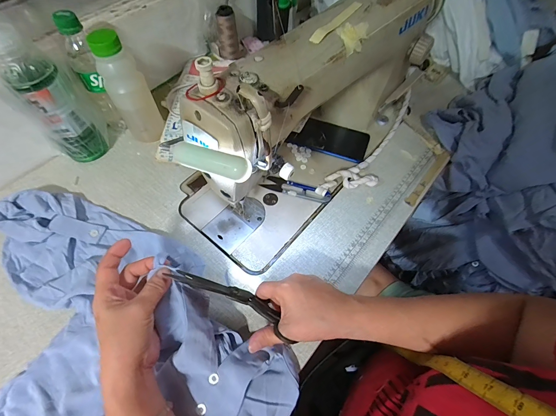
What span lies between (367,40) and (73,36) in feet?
1.354

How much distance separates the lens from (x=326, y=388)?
43.2 cm

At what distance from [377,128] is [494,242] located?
0.968 ft

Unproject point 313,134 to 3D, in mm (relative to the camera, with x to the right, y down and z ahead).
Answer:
(66, -137, 532)

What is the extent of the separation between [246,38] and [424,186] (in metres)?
0.543

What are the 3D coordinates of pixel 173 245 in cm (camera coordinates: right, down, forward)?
(-15.0, 5.5, 40.8)

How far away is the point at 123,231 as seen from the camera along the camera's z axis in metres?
0.426

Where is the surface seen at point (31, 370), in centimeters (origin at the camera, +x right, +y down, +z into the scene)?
(-28.7, 19.0, 33.1)

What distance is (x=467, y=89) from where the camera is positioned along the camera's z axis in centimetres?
62.7

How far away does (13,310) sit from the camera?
37.1 centimetres

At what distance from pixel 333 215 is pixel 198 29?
468 mm

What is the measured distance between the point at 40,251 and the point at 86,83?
0.265 m

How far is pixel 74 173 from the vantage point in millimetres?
491

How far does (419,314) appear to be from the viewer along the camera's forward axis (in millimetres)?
306

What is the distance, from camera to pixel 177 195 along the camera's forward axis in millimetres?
467

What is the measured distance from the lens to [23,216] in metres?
0.428

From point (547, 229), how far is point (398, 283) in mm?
249

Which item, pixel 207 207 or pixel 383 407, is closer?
pixel 383 407

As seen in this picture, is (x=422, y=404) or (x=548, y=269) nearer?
(x=422, y=404)

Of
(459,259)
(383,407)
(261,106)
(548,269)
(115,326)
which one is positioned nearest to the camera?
(261,106)

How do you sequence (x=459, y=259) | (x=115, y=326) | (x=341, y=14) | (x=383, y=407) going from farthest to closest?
(x=459, y=259) → (x=341, y=14) → (x=383, y=407) → (x=115, y=326)

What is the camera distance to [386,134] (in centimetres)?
54.3
